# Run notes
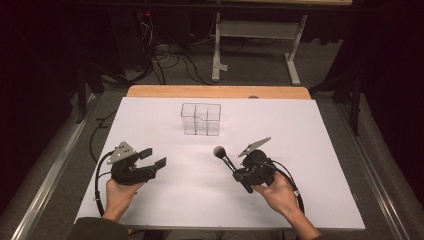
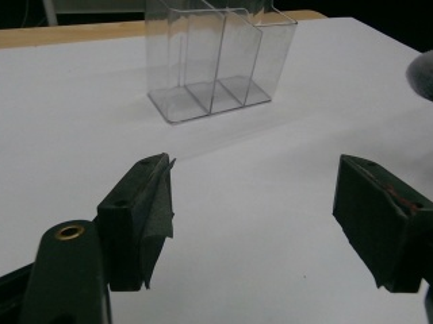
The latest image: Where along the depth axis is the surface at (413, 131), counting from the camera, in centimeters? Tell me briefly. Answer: 33.2 centimetres, roughly.
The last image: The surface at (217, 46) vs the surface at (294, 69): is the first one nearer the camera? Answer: Yes.
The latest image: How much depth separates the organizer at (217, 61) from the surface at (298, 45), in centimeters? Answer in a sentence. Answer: The surface at (298, 45) is 21.2 centimetres farther back.
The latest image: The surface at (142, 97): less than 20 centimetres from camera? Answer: No.
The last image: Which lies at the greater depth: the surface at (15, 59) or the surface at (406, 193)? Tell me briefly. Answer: Farther: the surface at (15, 59)
